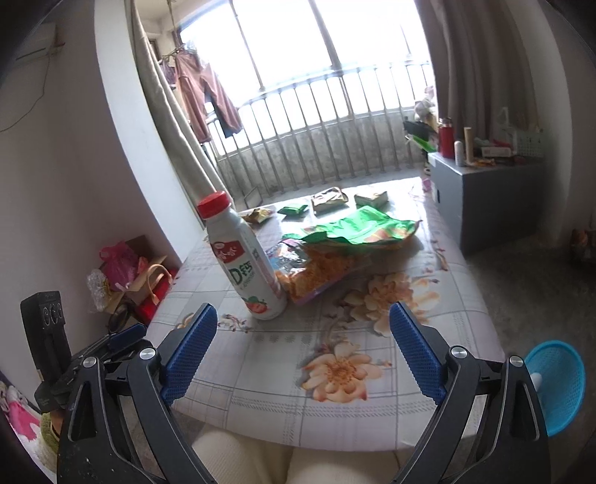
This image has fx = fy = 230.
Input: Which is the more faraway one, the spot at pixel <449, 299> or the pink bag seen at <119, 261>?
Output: The pink bag seen at <119, 261> is further.
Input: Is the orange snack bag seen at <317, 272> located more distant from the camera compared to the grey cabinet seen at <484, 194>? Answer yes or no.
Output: No.
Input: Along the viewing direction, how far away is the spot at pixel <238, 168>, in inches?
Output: Somewhere near 89.6 in.
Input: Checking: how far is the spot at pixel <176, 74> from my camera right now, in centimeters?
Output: I'd estimate 120.5 cm.
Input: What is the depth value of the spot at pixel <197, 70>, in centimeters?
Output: The depth is 131.9 cm.
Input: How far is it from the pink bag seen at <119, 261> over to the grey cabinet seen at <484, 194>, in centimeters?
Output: Best guess: 174.4 cm.
